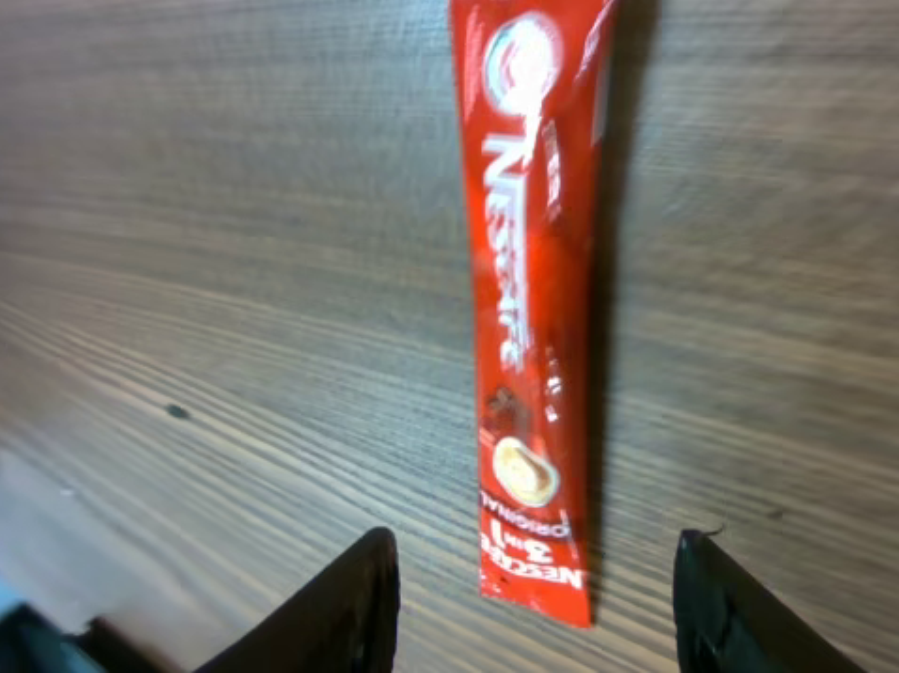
[request] Does the extended centerline of the gripper come within 4 cm of the red packet at pixel x=531, y=40? True or false?
[reply] false
[request] Teleop check — nudging the hand 9 cm forward, would it still be short of the red packet at pixel x=531, y=40? True or false?
[reply] false
